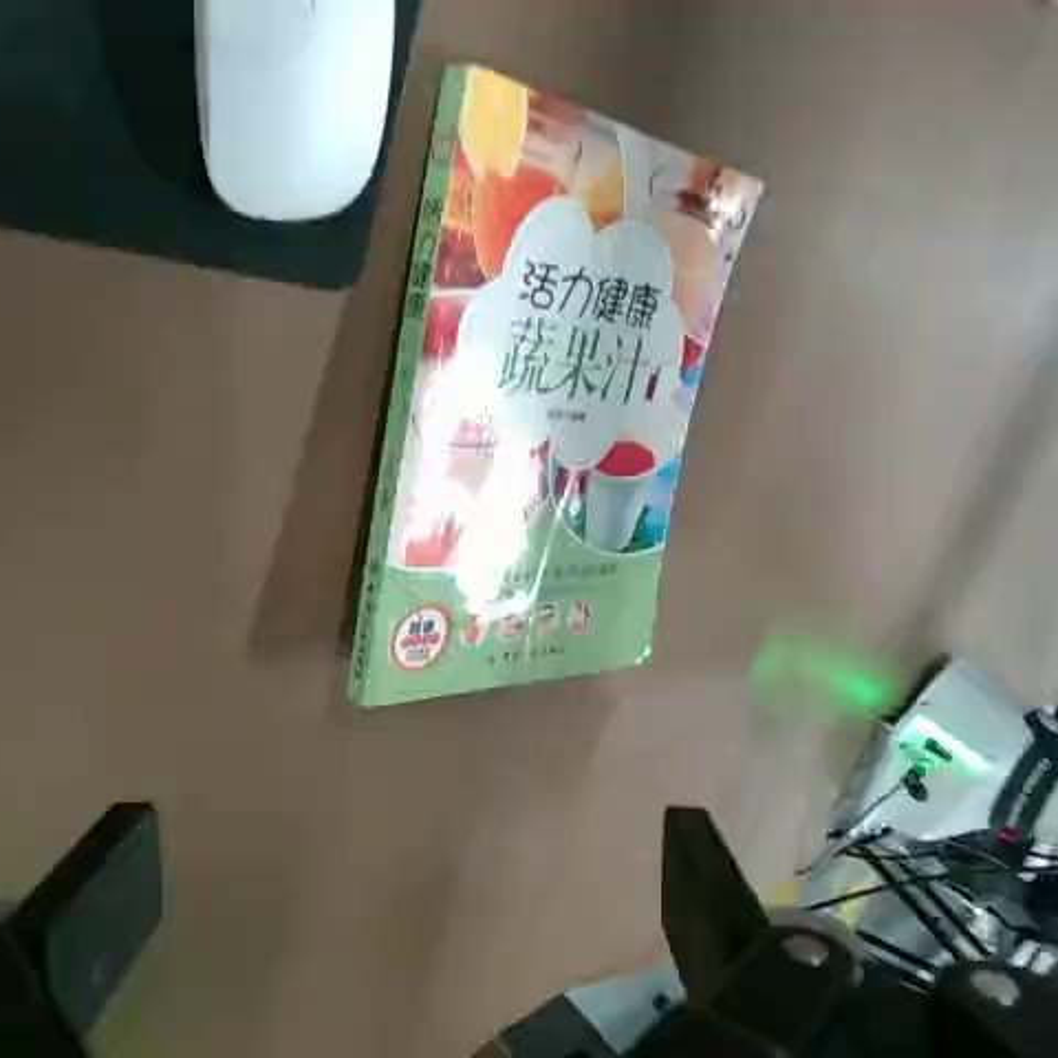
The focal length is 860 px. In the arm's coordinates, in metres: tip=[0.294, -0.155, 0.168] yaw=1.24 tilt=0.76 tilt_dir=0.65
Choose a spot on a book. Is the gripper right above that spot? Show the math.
Book: pixel (578, 241)
Where the gripper would land: (106, 488)
Error right in the picture ≈ 0.195 m
Error up in the picture ≈ 0.055 m
Picture right, in the arm's axes = (cos(yaw), sin(yaw)) = (cos(1.24), sin(1.24)) = (0.325, 0.946)
Picture up, in the arm's axes = (-sin(yaw), cos(yaw)) = (-0.946, 0.325)
Move = error right × picture right + error up × picture up = 0.195 × (0.325, 0.946) + 0.055 × (-0.946, 0.325) = (0.011, 0.202) m
New position = tip + move = (0.294, -0.155) + (0.011, 0.202) = (0.305, 0.047) m
Distance to move = √(0.011² + 0.202²) = 0.202 m
Lined up (within 0.02 m)? 0.202 ≥ 0.02, so no
